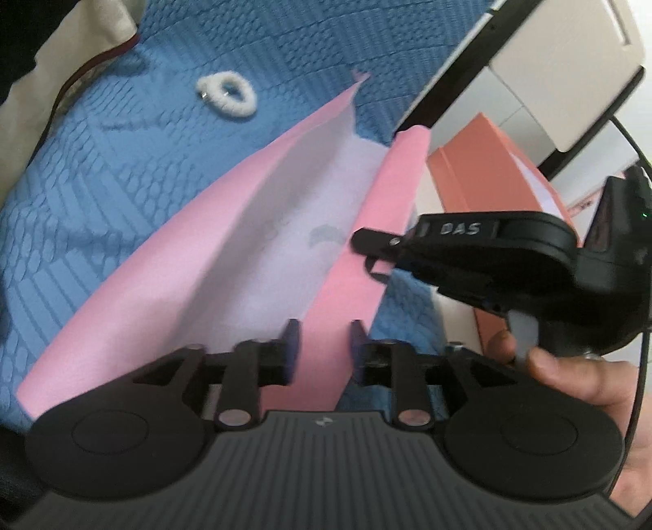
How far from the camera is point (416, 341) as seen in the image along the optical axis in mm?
247

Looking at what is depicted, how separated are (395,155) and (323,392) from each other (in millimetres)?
217

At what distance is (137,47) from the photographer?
244 mm

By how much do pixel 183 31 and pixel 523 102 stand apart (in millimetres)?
481

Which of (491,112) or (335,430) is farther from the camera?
(491,112)

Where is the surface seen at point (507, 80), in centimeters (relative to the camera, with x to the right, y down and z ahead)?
(26.7, -24.8, 32.5)

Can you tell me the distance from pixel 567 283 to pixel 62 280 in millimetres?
267

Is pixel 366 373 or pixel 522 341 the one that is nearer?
pixel 366 373

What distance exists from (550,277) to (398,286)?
0.165 m

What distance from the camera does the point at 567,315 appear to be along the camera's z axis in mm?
118

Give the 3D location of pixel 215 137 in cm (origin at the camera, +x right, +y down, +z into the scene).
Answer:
(-9.2, -10.4, 24.9)

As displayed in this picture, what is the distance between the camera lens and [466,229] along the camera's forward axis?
0.135 metres

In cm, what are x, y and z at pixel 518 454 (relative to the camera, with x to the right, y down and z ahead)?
(3.8, 3.9, 4.0)

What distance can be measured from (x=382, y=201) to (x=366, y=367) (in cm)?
16.3

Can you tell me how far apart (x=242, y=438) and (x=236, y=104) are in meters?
0.287

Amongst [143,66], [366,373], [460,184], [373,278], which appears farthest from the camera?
[460,184]

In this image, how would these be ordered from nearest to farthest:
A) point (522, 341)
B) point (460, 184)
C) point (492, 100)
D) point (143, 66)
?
point (522, 341)
point (143, 66)
point (460, 184)
point (492, 100)

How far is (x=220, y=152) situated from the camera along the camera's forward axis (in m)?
0.243

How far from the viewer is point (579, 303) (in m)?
0.108

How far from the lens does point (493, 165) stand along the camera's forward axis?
0.336 m

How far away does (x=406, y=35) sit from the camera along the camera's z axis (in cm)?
28.3

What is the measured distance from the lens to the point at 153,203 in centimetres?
19.0

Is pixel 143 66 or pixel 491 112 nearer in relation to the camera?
pixel 143 66
